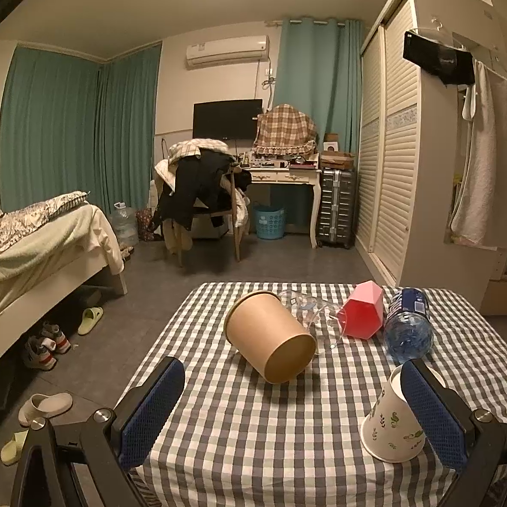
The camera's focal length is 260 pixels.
the brown paper cup width across (m)	0.076
Euclidean the brown paper cup at (269, 334)–the checkered tablecloth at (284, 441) (m)	0.115
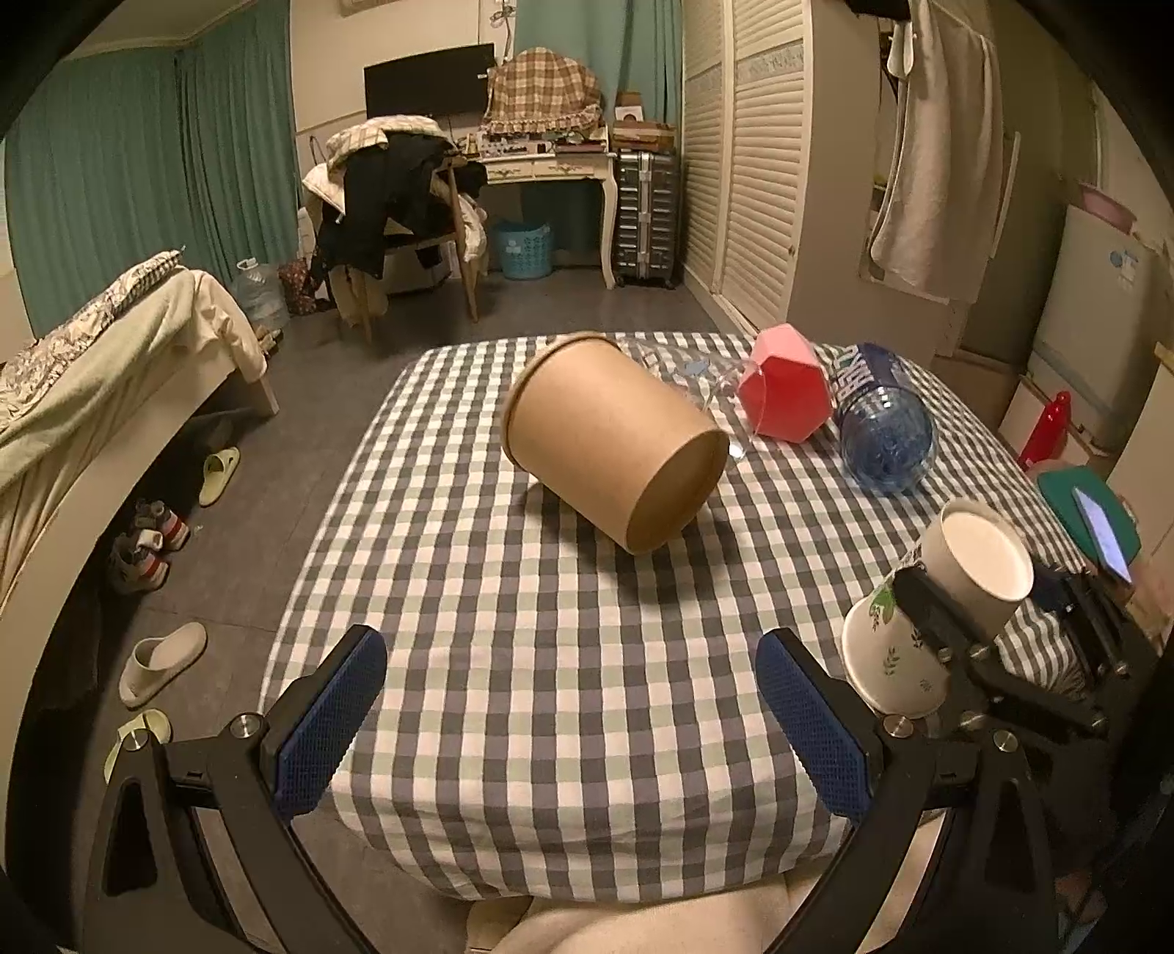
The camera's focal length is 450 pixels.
the brown paper tub width across (m)	0.075
